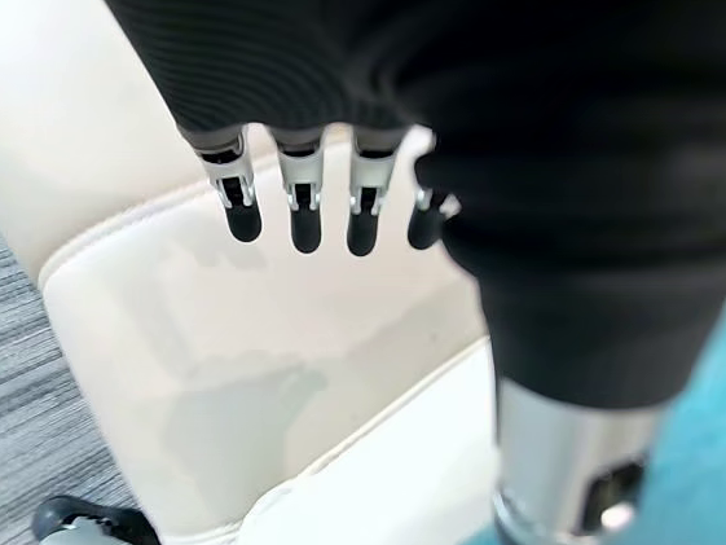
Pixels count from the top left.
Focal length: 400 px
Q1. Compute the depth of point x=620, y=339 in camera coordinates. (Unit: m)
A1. Somewhere near 0.059 meters.

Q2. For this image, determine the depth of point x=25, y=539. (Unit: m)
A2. 0.550 meters.

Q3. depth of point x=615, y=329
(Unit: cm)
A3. Around 5.8 centimeters.

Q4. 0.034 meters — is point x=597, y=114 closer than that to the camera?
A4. no

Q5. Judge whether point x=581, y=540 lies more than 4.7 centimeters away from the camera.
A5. yes

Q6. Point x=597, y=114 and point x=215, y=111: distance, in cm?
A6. Roughly 7.1 centimeters.

